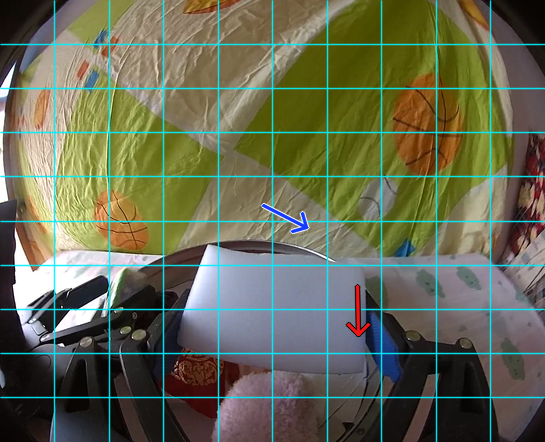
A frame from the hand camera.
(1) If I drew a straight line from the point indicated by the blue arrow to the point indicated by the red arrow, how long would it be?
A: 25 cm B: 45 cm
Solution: A
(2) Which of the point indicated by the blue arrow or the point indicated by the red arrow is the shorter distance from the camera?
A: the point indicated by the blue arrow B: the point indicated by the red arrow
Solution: B
